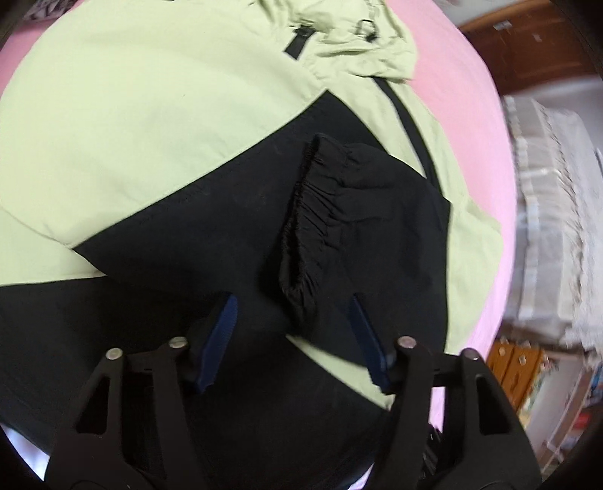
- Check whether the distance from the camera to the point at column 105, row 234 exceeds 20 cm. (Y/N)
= N
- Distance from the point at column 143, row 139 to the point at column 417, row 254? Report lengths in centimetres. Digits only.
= 27.1
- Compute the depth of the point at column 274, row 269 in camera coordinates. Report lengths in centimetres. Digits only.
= 15.8
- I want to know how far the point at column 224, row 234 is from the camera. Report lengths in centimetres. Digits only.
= 14.3
